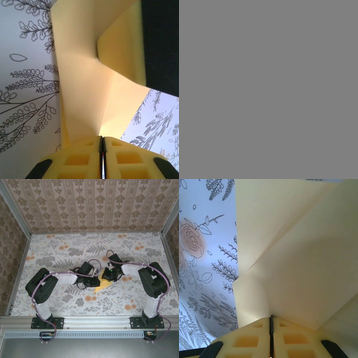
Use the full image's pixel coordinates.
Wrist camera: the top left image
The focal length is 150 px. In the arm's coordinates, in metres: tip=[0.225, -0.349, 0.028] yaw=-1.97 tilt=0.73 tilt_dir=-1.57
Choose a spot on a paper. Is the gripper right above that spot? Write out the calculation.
Paper: at (80, 93)
Where the gripper would land: (92, 136)
Gap right in the picture ~ -0.009 m
Gap up in the picture ~ 0.032 m
Picture right, in the arm's axes = (cos(yaw), sin(yaw)) = (cos(-1.97), sin(-1.97)) = (-0.389, -0.921)
Picture up, in the arm's axes = (-sin(yaw), cos(yaw)) = (0.921, -0.389)
Move = gap right * picture right + gap up * picture up = -0.009 * (-0.389, -0.921) + 0.032 * (0.921, -0.389) = (0.033, -0.004) m
New position = tip + move = (0.225, -0.349) + (0.033, -0.004) = (0.258, -0.353) m
Distance to move = sqrt(0.033**2 + (-0.004)**2) = 0.033 m
Lined up (within 0.02 m)? 0.033 >= 0.02, so no
